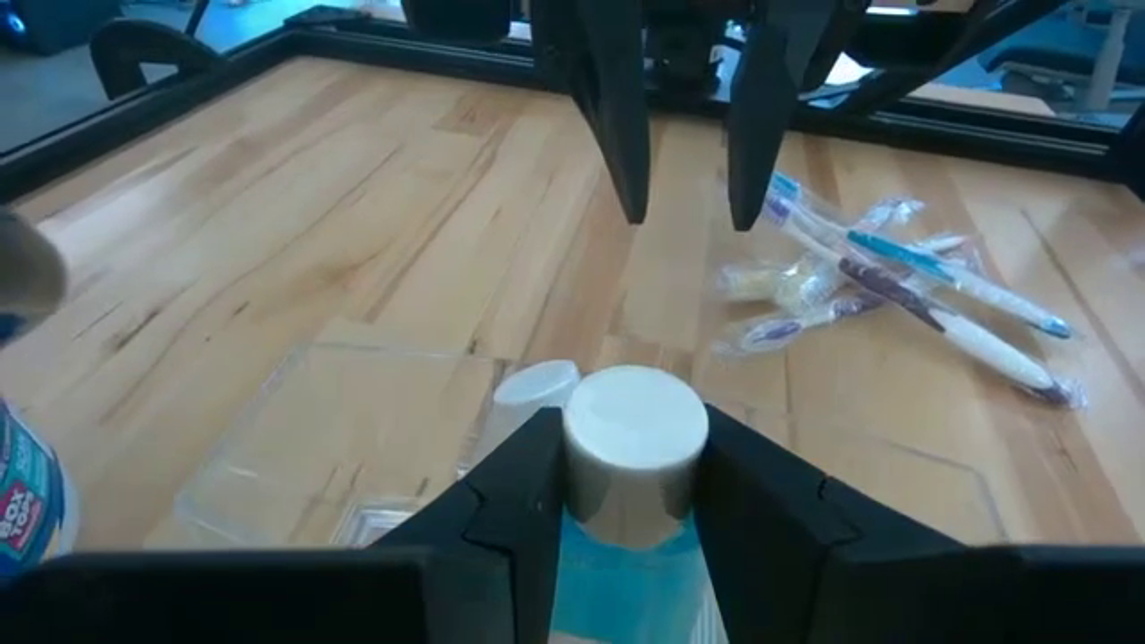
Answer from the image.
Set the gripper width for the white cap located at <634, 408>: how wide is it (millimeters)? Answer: Probably around 19 millimeters.
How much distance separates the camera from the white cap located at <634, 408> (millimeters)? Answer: 91 millimeters.
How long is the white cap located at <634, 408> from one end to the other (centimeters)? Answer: Somewhere around 2.9 centimeters.
